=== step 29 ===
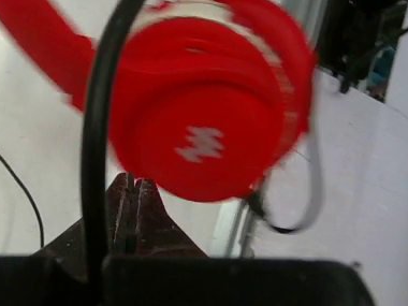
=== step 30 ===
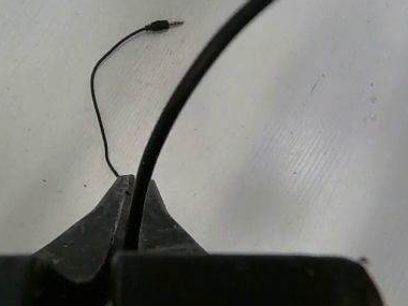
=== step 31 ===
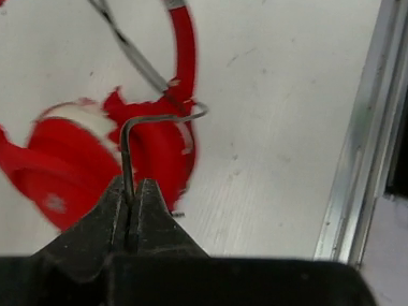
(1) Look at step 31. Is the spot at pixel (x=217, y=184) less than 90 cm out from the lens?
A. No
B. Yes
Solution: B. Yes
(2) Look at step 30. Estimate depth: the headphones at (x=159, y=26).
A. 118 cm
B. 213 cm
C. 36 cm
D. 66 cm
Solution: C. 36 cm
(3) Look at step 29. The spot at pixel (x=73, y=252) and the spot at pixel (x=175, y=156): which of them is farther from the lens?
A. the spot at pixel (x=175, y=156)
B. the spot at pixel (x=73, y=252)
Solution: A. the spot at pixel (x=175, y=156)
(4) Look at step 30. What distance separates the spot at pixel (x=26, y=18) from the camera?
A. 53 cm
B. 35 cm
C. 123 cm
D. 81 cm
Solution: B. 35 cm
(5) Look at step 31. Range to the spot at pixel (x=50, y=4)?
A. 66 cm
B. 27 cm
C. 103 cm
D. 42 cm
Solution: D. 42 cm
